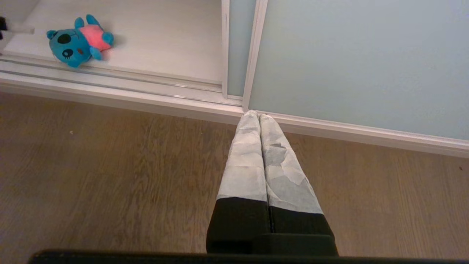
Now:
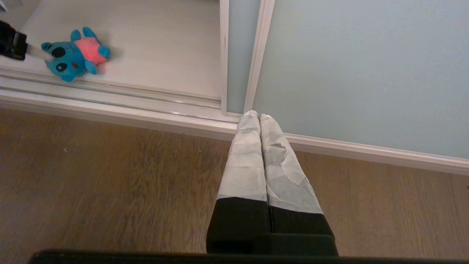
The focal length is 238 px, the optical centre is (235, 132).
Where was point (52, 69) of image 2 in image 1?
[58, 55]
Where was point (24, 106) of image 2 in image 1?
[32, 90]
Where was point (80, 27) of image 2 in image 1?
[84, 15]
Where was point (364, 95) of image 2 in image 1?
[358, 71]
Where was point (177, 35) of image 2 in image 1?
[179, 23]
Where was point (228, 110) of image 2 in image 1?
[228, 93]
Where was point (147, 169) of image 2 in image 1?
[151, 151]
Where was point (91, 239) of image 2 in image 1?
[97, 215]
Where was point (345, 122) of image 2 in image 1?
[340, 100]
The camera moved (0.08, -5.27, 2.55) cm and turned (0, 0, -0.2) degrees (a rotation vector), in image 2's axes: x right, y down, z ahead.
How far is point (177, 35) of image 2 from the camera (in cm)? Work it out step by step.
Same point in image 1: (179, 23)
Lens distortion: small
With the camera's turn undone = (179, 23) rotated by (0, 0, 0.2) degrees = (179, 23)
Parallax in y = 23 − 35 = -12 px
Pixels from centre = 23 − 132 = -109 px
Depth = (focal length × move down − pixels from centre × move ahead) ÷ parallax = (238 × (-5.27) − (-109) × 2.55) ÷ (-12) = (-1254.26 − (-277.95)) ÷ (-12) = -976.31 ÷ (-12) = 81.4 cm
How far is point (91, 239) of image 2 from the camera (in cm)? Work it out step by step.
Same point in image 1: (97, 215)
Lens distortion: small
With the camera's turn undone = (97, 215) rotated by (0, 0, 0.2) degrees = (97, 215)
Parallax in y = 215 − 239 = -24 px
Pixels from centre = 215 − 132 = 83 px
Depth = (focal length × move down − pixels from centre × move ahead) ÷ parallax = (238 × (-5.27) − 83 × 2.55) ÷ (-24) = (-1254.26 − 211.65) ÷ (-24) = -1465.91 ÷ (-24) = 61.1 cm
